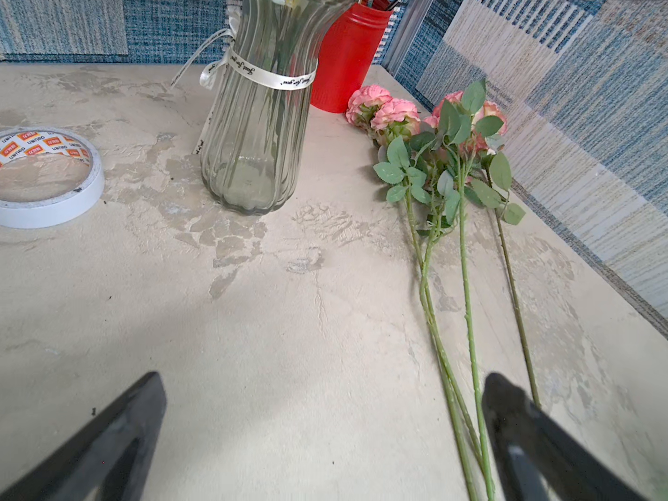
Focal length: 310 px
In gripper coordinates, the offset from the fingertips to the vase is 66 mm left, 7 mm up and 211 mm forward.
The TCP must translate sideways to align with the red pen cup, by 41 mm right.
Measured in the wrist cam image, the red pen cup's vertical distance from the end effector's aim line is 95 mm up.
